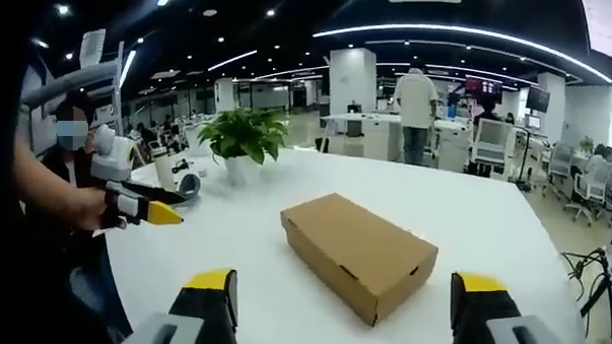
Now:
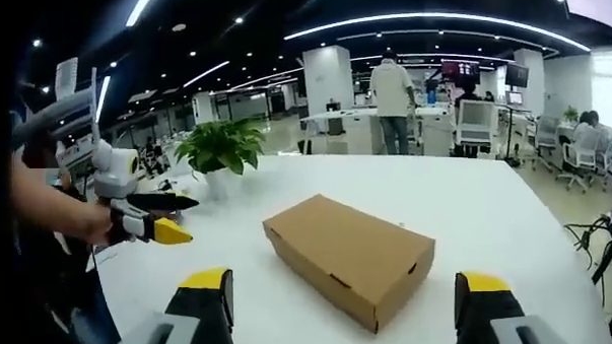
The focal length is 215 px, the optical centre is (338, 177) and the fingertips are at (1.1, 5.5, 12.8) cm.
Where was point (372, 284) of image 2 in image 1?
[377, 278]
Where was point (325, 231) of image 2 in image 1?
[339, 227]
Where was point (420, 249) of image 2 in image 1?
[423, 254]
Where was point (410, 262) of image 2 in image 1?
[413, 264]
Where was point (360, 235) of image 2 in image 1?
[371, 235]
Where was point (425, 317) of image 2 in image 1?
[421, 318]
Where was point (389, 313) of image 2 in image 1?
[388, 309]
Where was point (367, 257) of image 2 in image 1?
[375, 255]
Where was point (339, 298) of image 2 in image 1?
[344, 290]
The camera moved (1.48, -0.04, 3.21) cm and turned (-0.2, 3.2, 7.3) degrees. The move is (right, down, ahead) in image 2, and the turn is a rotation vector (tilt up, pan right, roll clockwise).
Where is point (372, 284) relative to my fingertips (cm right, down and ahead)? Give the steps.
Match in image 1: (377, 278)
Lens distortion: too large to triangulate
Depth by eye: about 24.2 cm
Right of the camera: about 4.3 cm
Down from the camera: about 13.4 cm
Offset = (right, down, depth) - fingertips = (4.3, 13.4, 24.2) - (1.1, 5.5, 12.8) = (3.2, 7.9, 11.4) cm
Between the fingers? no
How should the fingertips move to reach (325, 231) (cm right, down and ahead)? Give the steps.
Match in image 1: (339, 227)
Lens distortion: small
With the camera's turn undone = (339, 227) rotated by (0.2, -3.2, -7.3) degrees = (333, 226)
Shift in x = 333 - 325 = 8 px, too small to triangulate
Depth by eye: about 36.5 cm
Right of the camera: about -2.2 cm
Down from the camera: about 9.5 cm
Offset = (right, down, depth) - fingertips = (-2.2, 9.5, 36.5) - (1.1, 5.5, 12.8) = (-3.3, 4.0, 23.7) cm
Between the fingers? no
